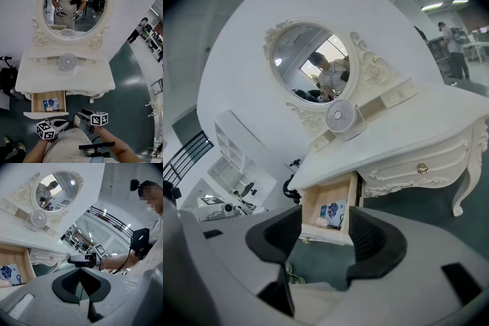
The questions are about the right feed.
<question>Along the camera's viewing axis, how much farther is the surface at 249,105 than the drawer at 316,204?
A. 0.842 meters
B. 1.596 meters
C. 0.234 meters
D. 0.444 meters</question>
<answer>C</answer>
<question>How far is the surface at 302,134 from where the picture was taken?
A. 0.816 meters
B. 0.392 meters</question>
<answer>A</answer>
<question>I'd like to know which is nearer the camera: the surface at 398,143 or the surface at 277,173.
A. the surface at 277,173
B. the surface at 398,143</question>
<answer>B</answer>
<question>Estimate the distance between the camera and the surface at 246,147.
A. 0.964 meters
B. 2.099 meters</question>
<answer>A</answer>
<question>Say the depth of the surface at 263,107.
A. 0.392 meters
B. 0.736 meters
C. 2.595 meters
D. 1.382 meters</question>
<answer>B</answer>
<question>For this image, determine the depth of the surface at 343,229.
A. 0.659 meters
B. 0.211 meters
C. 0.373 meters</question>
<answer>B</answer>
